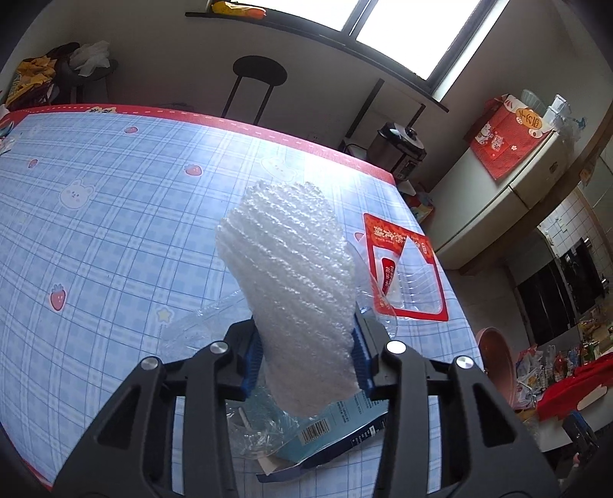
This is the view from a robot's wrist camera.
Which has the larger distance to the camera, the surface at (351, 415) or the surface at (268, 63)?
the surface at (268, 63)

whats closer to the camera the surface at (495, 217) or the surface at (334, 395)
the surface at (334, 395)

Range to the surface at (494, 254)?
153.1 cm

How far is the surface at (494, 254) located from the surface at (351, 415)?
205.7 cm

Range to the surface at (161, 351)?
16.6 cm

